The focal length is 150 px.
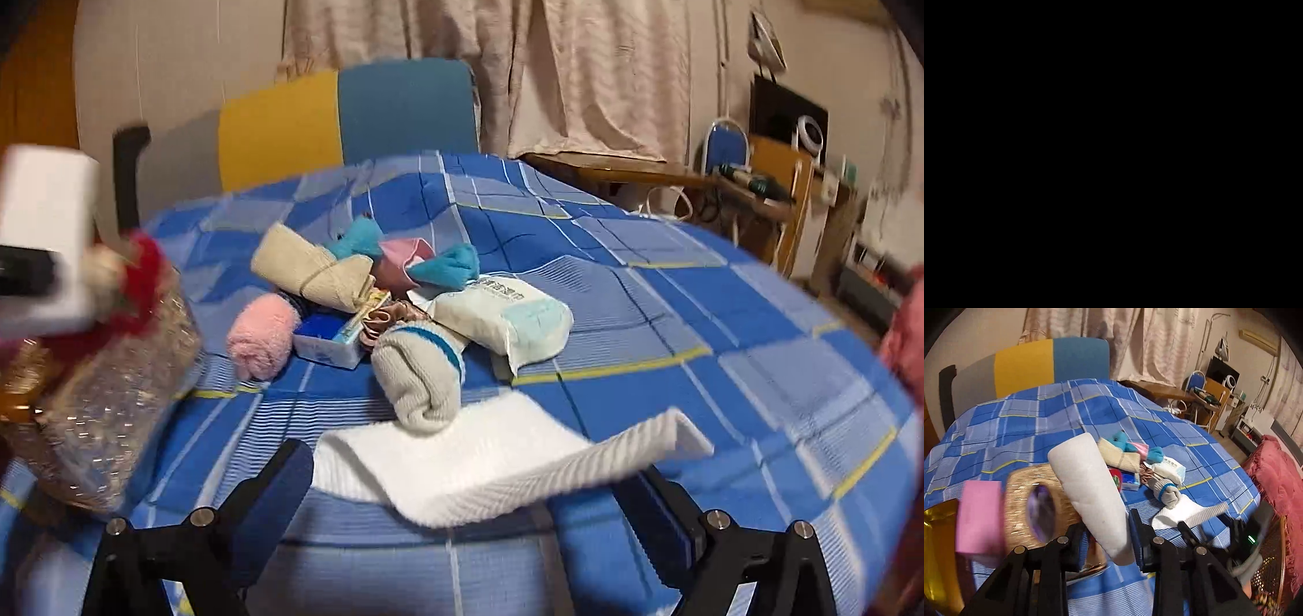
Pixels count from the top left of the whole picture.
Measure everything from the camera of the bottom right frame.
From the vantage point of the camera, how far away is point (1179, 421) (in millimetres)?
616

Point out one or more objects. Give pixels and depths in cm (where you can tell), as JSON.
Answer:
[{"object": "dark screen", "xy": [1224, 370]}, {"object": "wooden side table", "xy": [1163, 391], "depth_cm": 90.5}, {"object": "red frilled cushion", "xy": [1274, 474]}, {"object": "small blue chair", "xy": [1197, 381], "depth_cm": 137.9}]

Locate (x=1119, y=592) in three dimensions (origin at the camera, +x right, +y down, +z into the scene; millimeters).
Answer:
(14, 186, 171)

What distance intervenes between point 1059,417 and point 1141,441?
0.338m

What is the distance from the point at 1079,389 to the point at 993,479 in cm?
54.1

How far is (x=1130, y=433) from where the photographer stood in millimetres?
480

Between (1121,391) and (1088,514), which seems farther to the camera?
(1121,391)

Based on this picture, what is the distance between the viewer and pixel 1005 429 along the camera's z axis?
436mm

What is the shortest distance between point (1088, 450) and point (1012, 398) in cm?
74.1

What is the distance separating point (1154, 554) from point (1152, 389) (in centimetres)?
105.5

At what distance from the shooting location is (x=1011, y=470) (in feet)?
0.987

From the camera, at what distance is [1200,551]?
2.37 inches

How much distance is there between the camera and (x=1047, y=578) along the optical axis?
0.151ft

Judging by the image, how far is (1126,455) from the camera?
324mm

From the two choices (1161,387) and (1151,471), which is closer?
(1151,471)

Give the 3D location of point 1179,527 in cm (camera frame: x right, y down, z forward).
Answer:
(11.6, 9.0, 21.1)

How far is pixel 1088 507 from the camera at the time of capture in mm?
90
